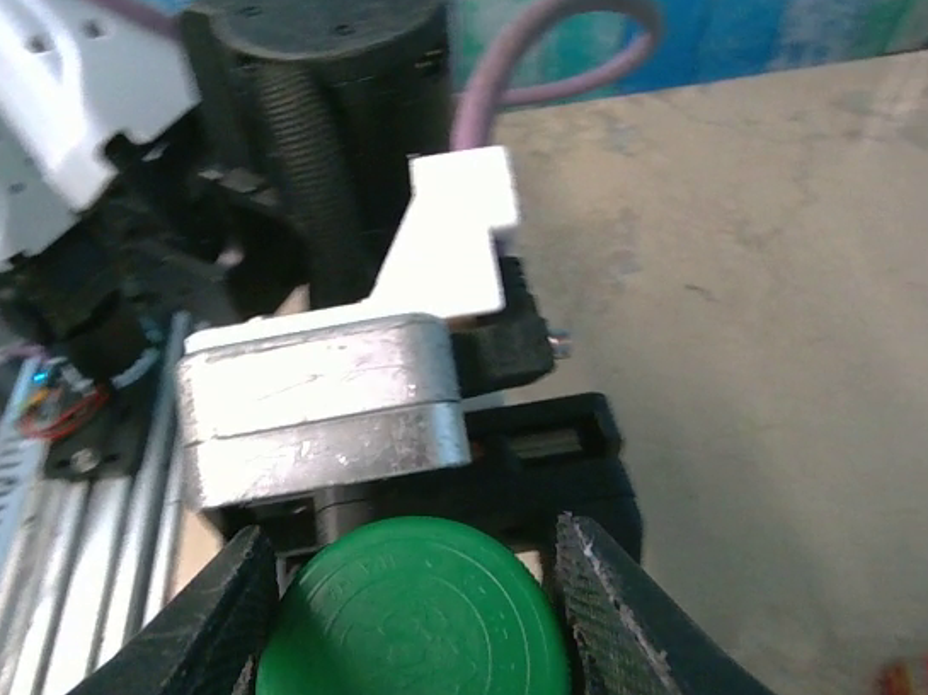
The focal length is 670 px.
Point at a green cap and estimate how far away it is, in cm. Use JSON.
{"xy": [414, 631], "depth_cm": 8.2}
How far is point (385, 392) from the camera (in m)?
0.094
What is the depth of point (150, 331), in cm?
51.0
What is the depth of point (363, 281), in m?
0.187
